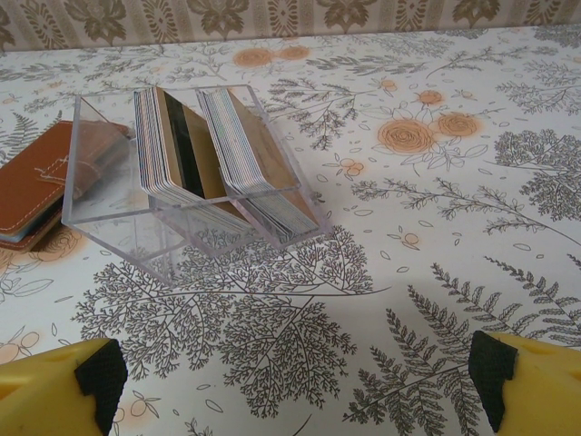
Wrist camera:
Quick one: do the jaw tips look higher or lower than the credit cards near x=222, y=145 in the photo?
Lower.
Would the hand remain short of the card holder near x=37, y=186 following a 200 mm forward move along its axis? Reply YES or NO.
NO.
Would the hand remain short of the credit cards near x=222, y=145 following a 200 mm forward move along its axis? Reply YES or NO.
NO.
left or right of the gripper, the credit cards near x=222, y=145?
Left.
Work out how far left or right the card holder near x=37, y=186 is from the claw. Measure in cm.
15.6 cm to the left.
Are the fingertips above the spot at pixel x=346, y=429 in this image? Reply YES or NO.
YES.
